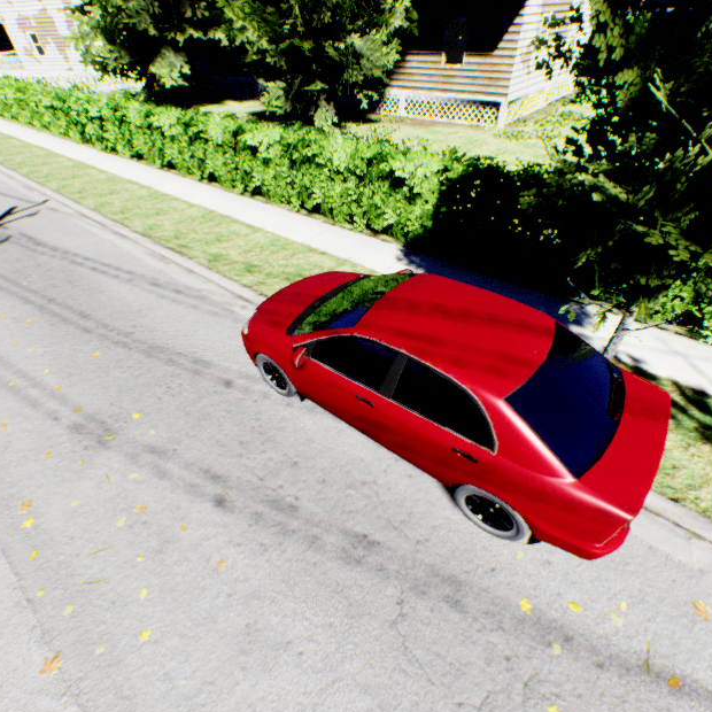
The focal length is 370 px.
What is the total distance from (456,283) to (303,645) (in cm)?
374

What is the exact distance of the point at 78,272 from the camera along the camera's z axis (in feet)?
25.7

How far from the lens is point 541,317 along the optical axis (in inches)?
144

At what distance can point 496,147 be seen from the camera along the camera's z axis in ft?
45.1

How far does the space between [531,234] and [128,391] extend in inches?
266

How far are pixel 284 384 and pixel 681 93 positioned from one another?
455cm

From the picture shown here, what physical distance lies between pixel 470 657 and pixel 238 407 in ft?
12.1

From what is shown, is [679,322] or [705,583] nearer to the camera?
[705,583]

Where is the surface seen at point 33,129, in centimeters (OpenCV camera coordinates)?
(-1611, -1133, 1845)

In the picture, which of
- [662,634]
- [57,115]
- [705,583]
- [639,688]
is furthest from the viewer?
[57,115]

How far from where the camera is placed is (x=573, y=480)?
2.84 metres

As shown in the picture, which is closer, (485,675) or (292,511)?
(485,675)

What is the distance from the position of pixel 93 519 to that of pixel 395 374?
3.56 m

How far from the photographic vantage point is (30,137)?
56.3 ft

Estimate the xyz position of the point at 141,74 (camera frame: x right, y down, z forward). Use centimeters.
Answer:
(-1251, -1644, 2157)

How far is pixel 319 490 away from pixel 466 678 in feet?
6.66

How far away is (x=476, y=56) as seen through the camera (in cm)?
1491

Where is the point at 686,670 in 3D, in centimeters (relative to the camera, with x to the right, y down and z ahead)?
(260, 248, 288)

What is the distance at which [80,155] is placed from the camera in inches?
569

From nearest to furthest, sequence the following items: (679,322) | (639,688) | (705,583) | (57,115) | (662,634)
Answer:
(639,688) → (662,634) → (705,583) → (679,322) → (57,115)

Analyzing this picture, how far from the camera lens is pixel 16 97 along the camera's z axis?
1718cm

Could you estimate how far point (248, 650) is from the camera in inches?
120
